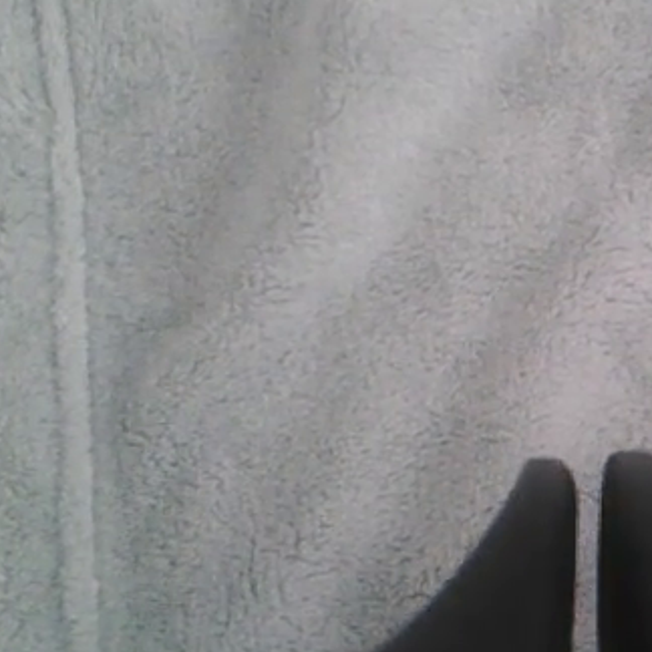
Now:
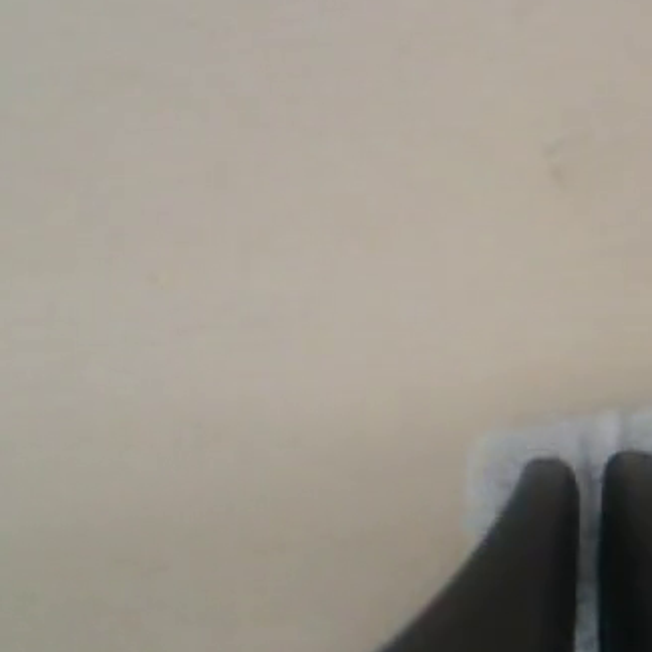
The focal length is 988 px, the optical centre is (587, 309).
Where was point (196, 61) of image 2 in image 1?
out of view
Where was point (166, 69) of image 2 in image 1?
out of view
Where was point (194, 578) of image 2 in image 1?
out of view
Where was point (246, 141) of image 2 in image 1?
out of view
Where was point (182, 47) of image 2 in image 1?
out of view
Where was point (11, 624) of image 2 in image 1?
out of view
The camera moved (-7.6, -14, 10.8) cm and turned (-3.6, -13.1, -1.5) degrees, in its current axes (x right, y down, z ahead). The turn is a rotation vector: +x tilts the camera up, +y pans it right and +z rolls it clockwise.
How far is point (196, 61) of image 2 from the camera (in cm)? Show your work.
Same point in image 1: out of view, so can't triangulate
Estimated depth ≈ 17.1 cm
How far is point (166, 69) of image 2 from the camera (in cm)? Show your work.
Same point in image 1: out of view, so can't triangulate
Estimated depth ≈ 17.3 cm
